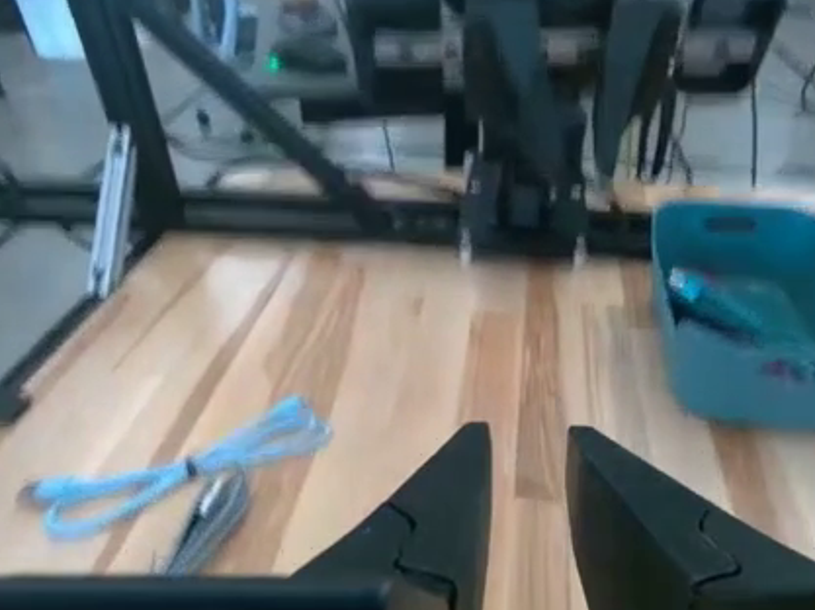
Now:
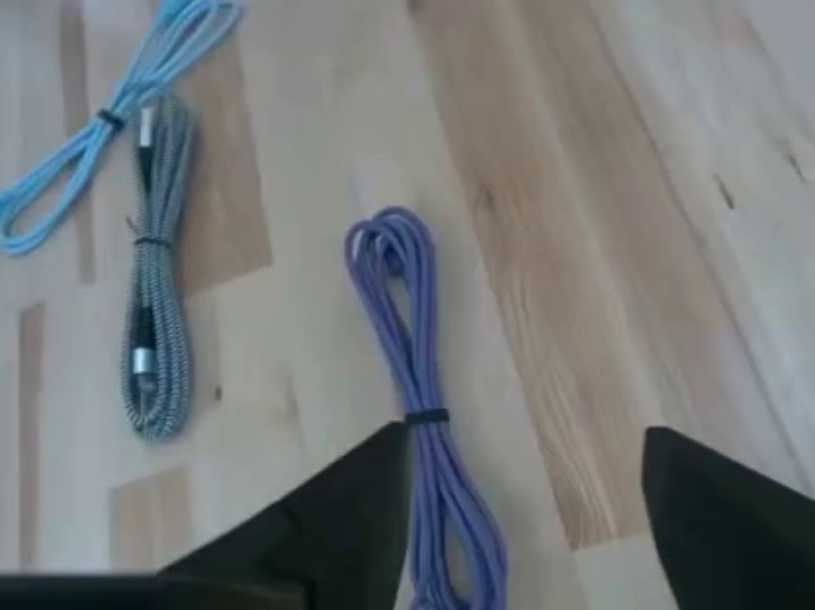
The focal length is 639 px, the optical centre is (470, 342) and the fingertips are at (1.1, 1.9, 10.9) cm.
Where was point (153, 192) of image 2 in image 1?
[184, 551]
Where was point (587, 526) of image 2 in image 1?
out of view
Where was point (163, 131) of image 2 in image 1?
[220, 506]
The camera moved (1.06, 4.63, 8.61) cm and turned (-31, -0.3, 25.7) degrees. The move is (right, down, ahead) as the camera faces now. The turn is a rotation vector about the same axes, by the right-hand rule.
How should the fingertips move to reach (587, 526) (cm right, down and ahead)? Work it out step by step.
Same point in image 1: out of view, so can't triangulate
Depth by eye ≈ 21.0 cm
Right of the camera = (x - centre x) * depth / focal length = (587 - 470) * 21.0 / 639 = 3.8 cm
Down from the camera = (y - centre y) * depth / focal length = (526 - 342) * 21.0 / 639 = 6.0 cm
Offset = (right, down, depth) - fingertips = (3.8, 6.0, 21.0) - (1.1, 1.9, 10.9) = (2.7, 4.1, 10.1) cm
Is that point where the fingertips would close? no
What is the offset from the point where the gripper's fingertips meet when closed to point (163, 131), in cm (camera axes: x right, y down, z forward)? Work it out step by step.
Same point in image 1: (220, 506)
Lens distortion: small
Without the rotation = (220, 506) rotated by (31, 0.3, -25.7) degrees = (248, 254)
Parallax in y = 254 - 131 = 123 px
Pixels from centre = 254 - 342 = -88 px
Depth = (focal length * move down - pixels from centre * move ahead) / parallax = (639 * 4.63 - (-88) * 8.61) / 123 = (2958.57 - (-757.68)) / 123 = 3716.25 / 123 = 30.2 cm
Right of the camera ≈ -14.7 cm
Down from the camera ≈ -10.1 cm
Offset = (right, down, depth) - fingertips = (-14.7, -10.1, 30.2) - (1.1, 1.9, 10.9) = (-15.8, -12.0, 19.3) cm
Is that point where the fingertips would close? no
